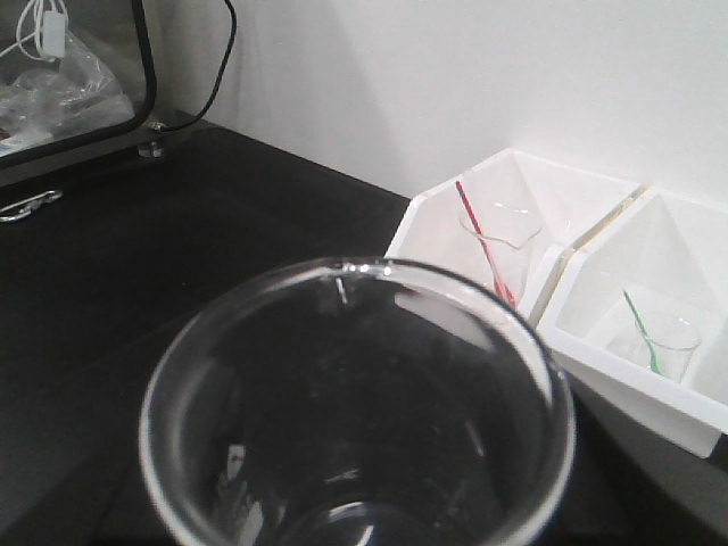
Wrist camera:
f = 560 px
Q: What is the depth value of the red rod at x=471, y=209?
1: 28.5 centimetres
2: 109.5 centimetres
3: 55.8 centimetres
4: 214.9 centimetres
A: 3
Q: Along the viewing direction, how far away is the green rod at x=653, y=354?
1: 49.4 centimetres
2: 18.1 centimetres
3: 29.9 centimetres
A: 1
Q: Estimate, in the real 3D scene, the distance from the red rod at x=471, y=209 to the green rod at x=653, y=354.
1: 20.6 centimetres
2: 5.6 centimetres
3: 2.9 centimetres
4: 10.8 centimetres
A: 1
Q: Tell me the distance between pixel x=503, y=195 and pixel x=58, y=286.
1: 84.7 centimetres
2: 50.1 centimetres
3: 29.6 centimetres
A: 2
Q: How far is pixel x=503, y=195 from me, looking through this camera?
1: 146.1 centimetres
2: 63.9 centimetres
3: 96.6 centimetres
4: 42.2 centimetres
A: 2
Q: need distance pixel x=185, y=122 to pixel x=163, y=501
1: 202.2 centimetres
2: 98.2 centimetres
3: 290.0 centimetres
4: 140.9 centimetres
A: 2
Q: Between pixel x=495, y=497 and pixel x=58, y=286, which is at greater depth?
1: pixel x=58, y=286
2: pixel x=495, y=497
A: 1
Q: Kindly provide the distance between pixel x=495, y=497 and pixel x=677, y=109.
1: 17.6 centimetres
2: 57.3 centimetres
3: 31.7 centimetres
4: 9.7 centimetres
A: 2
